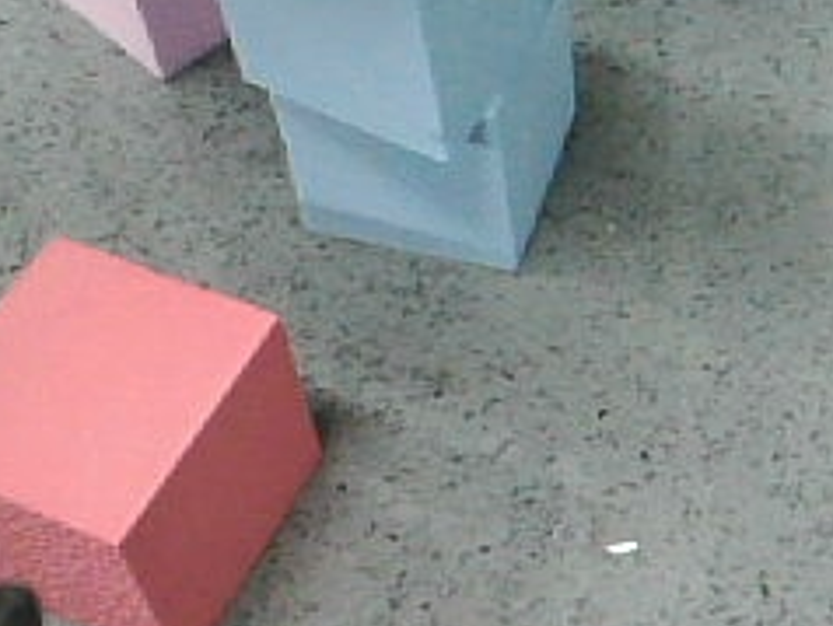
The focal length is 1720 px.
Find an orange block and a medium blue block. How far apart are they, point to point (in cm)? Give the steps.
Orange block: pixel (110, 452), depth ≈ 35.5 cm
Medium blue block: pixel (470, 208), depth ≈ 43.8 cm
Difference across the image ≈ 8.6 cm
Depth difference = 43.8 − 35.5 = 8.3 cm
Straight-line distance = √(difference across the image² + depth difference²) = √(8.6² + 8.3²) = 12.0 cm
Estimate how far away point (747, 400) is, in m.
0.426
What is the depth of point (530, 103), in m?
0.436
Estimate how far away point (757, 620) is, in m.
0.389
